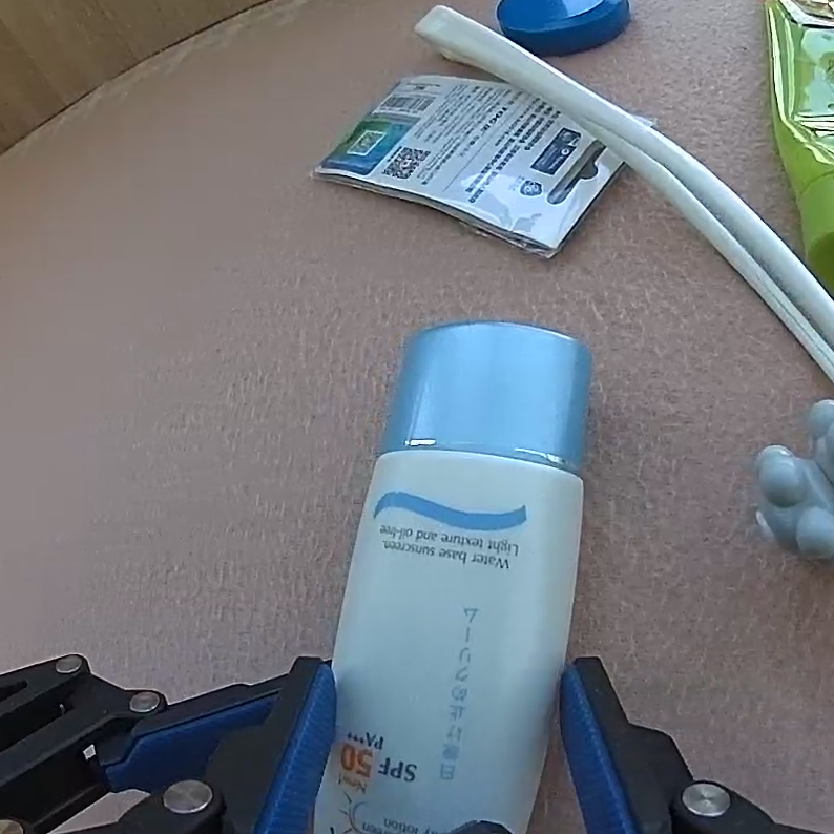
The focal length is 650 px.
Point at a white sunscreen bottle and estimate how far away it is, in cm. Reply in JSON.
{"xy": [461, 609], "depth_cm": 11.7}
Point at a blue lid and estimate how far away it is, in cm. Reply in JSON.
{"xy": [562, 11], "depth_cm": 18.0}
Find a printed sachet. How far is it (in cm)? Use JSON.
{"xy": [474, 158], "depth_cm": 17.6}
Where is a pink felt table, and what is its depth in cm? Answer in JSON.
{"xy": [126, 325], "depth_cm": 23.4}
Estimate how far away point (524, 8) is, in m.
0.19
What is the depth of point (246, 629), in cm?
16.8
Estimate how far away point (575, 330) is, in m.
0.15
